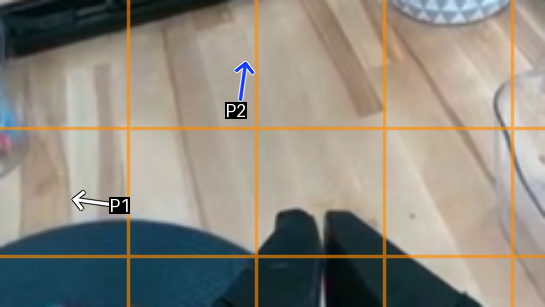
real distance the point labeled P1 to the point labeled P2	196 millimeters
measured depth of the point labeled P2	624 millimeters
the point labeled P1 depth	544 millimeters
